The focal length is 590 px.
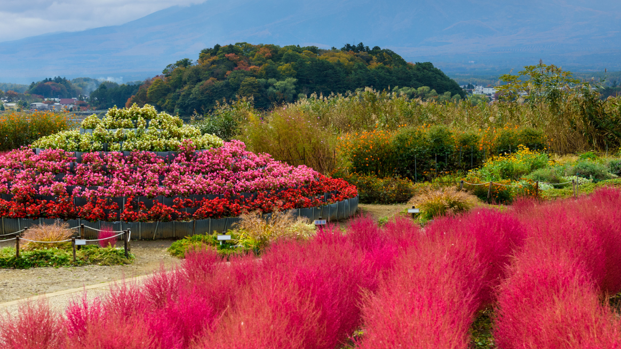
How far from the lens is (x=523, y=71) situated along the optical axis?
1732cm

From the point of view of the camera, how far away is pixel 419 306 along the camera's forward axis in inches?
126

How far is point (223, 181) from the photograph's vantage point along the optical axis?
9.42m

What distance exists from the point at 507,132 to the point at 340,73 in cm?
3002

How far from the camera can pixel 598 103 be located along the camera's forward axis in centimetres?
1543

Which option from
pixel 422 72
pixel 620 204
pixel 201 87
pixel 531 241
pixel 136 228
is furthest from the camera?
pixel 422 72

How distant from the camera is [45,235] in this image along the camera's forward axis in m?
7.53

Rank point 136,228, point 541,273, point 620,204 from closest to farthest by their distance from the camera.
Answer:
point 541,273 < point 620,204 < point 136,228

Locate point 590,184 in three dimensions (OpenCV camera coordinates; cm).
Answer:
(506, 18, 1064)

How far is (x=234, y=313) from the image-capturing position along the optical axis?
143 inches

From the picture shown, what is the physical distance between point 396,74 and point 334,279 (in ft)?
136

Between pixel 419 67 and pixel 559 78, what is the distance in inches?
1213

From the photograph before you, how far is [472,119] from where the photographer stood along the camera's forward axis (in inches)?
658

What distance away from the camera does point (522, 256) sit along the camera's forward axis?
14.3 ft

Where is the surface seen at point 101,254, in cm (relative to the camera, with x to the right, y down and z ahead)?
(-255, 98, 710)

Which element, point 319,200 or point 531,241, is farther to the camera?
point 319,200

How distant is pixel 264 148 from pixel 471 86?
207ft

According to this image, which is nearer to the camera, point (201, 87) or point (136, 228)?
point (136, 228)

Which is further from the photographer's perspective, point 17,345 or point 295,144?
point 295,144

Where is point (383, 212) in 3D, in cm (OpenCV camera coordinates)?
(128, 68, 1033)

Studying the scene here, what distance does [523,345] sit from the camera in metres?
3.06

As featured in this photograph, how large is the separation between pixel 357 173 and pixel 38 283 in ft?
26.4

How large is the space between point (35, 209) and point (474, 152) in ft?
30.2
